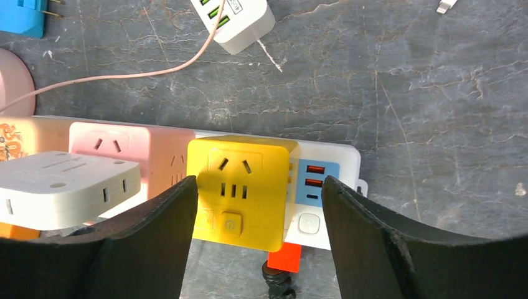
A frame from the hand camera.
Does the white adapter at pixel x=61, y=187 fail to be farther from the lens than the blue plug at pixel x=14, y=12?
yes
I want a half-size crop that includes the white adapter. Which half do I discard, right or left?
right
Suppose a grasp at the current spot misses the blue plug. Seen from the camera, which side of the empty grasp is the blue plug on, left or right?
left
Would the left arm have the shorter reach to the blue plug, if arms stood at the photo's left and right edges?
yes
